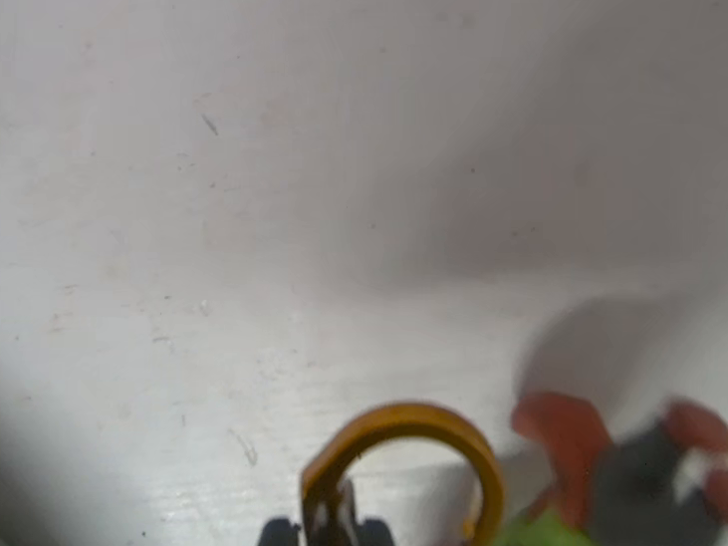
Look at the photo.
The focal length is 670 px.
<question>Compared with the spot at (31, 377), is the spot at (343, 162) closer to the camera? Yes or no?</question>
<answer>yes</answer>
<question>Give me the depth of the spot at (180, 222). Reply in plain English.</question>
<answer>Approximately 14.2 centimetres.</answer>
<question>Please report the distance between the lens and the spot at (289, 91). Reply in plain English.</question>
<answer>Estimated at 13.1 centimetres.</answer>
